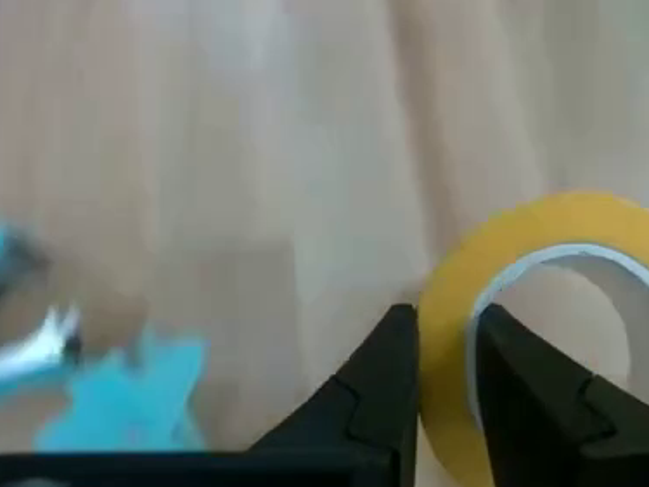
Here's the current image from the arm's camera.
Guess how far pixel [64, 25] is from the lens. (Unit: metres)
Answer:
Approximately 0.201 metres.
Guess how far pixel [411, 103] is from the lens. (Unit: metres)
Answer:
Approximately 0.193 metres.
Guess how far the yellow tape roll at [596, 338] is from the lens. (Unit: metres)
Answer:
Approximately 0.169 metres.
Guess how far pixel [383, 340] is from the lens. (Unit: metres)
Answer:
Approximately 0.088 metres.
